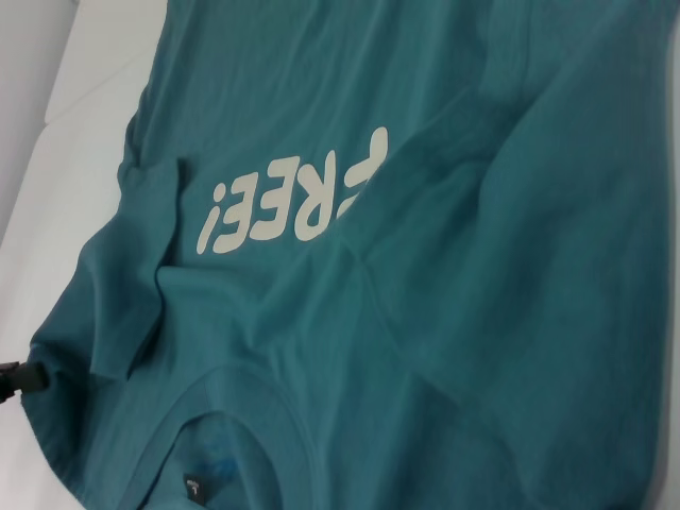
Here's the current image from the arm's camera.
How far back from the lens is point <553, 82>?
0.252 m
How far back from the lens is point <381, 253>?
0.287 m
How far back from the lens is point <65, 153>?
0.767 m
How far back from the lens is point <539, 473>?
0.217 m
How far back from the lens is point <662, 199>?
0.219 m
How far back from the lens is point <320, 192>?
0.362 m
